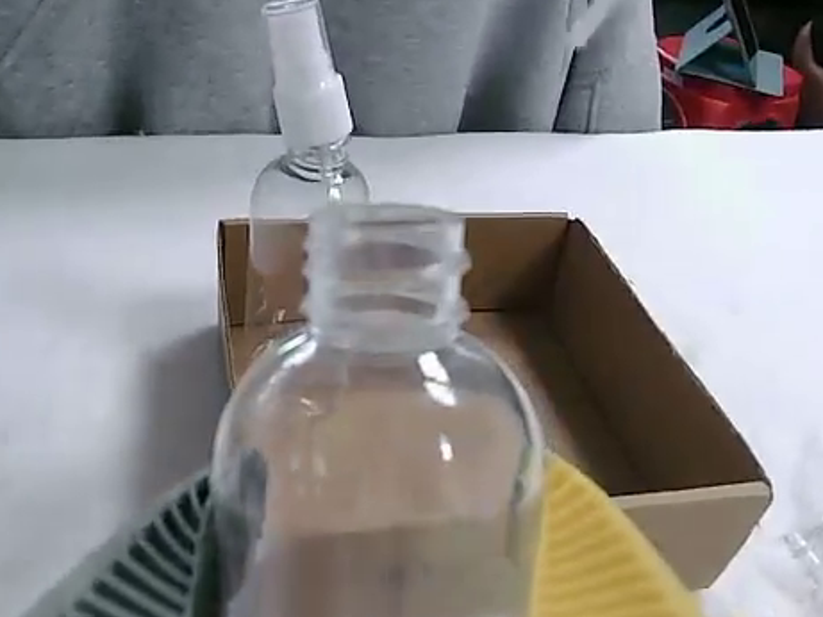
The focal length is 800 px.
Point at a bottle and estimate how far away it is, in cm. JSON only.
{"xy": [377, 450], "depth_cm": 9.4}
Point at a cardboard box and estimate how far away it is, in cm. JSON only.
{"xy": [623, 405], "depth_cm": 32.2}
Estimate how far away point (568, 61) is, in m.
0.522
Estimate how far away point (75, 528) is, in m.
0.265
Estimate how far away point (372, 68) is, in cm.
48.5
